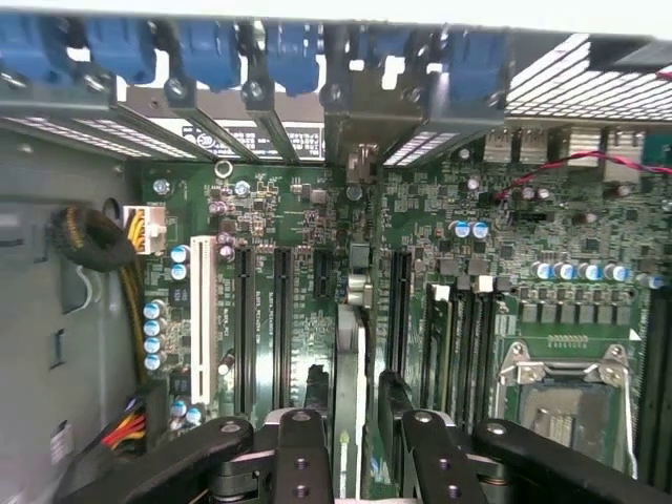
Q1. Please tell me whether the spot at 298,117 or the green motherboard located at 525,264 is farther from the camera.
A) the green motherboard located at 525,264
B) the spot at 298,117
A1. A

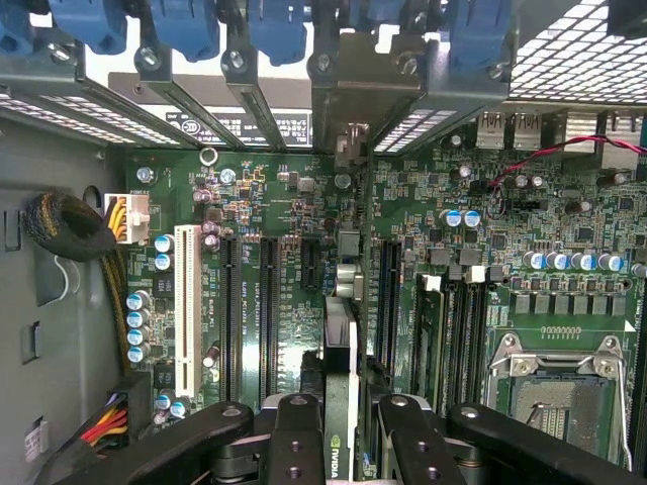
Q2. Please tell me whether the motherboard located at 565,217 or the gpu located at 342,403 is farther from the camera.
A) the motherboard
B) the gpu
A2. A

